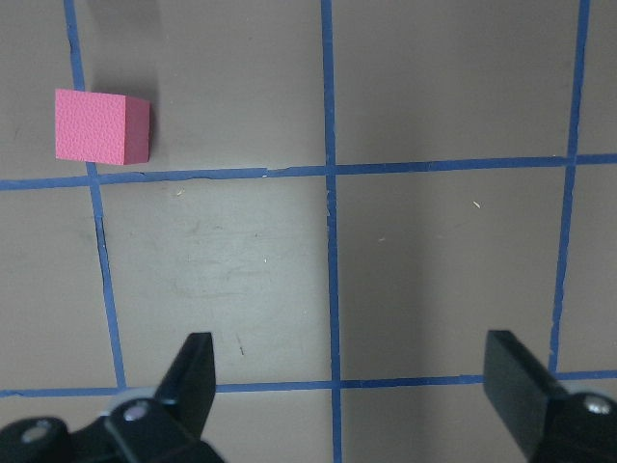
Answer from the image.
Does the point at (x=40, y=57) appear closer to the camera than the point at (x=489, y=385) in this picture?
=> No
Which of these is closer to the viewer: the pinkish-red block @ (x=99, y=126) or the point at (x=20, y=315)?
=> The pinkish-red block @ (x=99, y=126)
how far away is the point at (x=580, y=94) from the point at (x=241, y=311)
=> 405 mm
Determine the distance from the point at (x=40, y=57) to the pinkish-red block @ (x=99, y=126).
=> 119 mm
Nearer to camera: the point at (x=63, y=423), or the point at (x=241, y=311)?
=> The point at (x=63, y=423)
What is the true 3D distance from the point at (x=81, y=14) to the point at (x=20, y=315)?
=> 319 mm
